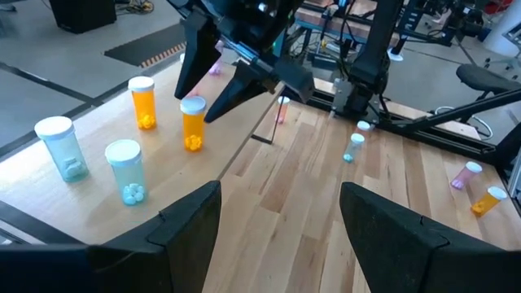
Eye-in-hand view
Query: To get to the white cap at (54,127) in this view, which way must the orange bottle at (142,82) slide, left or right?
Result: left
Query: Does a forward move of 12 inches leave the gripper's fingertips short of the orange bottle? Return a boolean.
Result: false
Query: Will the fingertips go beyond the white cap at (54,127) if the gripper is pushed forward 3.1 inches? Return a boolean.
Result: false
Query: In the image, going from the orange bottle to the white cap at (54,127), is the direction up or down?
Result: down
